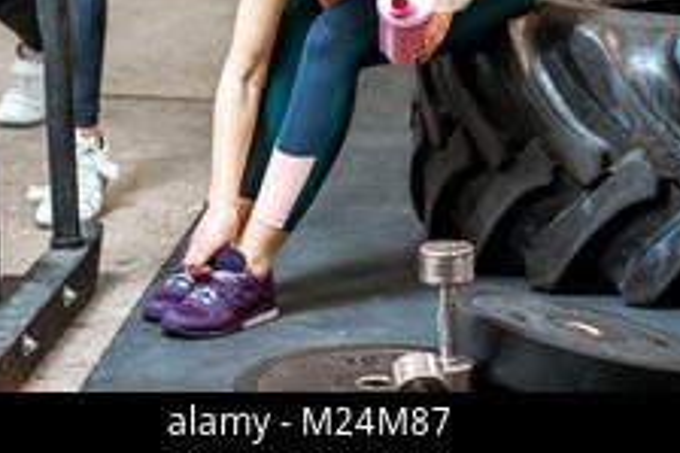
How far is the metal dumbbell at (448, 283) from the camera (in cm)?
520.7
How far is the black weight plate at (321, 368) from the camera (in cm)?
550.4
